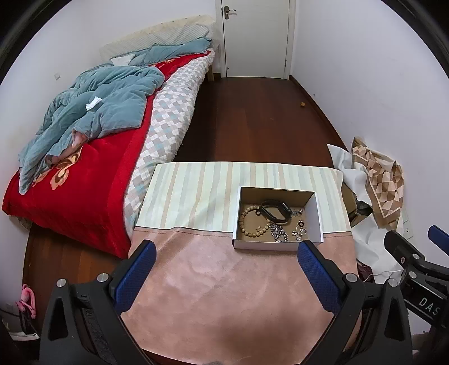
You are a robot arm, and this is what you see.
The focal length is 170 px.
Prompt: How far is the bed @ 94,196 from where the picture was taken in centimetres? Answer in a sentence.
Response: The estimated depth of the bed @ 94,196 from the camera is 38.9 cm.

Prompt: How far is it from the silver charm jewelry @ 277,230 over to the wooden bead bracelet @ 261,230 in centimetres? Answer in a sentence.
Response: The distance of the silver charm jewelry @ 277,230 from the wooden bead bracelet @ 261,230 is about 3.9 cm.

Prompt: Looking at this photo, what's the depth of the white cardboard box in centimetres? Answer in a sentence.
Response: From the viewpoint of this photo, the white cardboard box is 39.7 cm away.

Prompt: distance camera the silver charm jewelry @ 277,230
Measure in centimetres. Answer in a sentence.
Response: The silver charm jewelry @ 277,230 lies at roughly 37.8 cm from the camera.

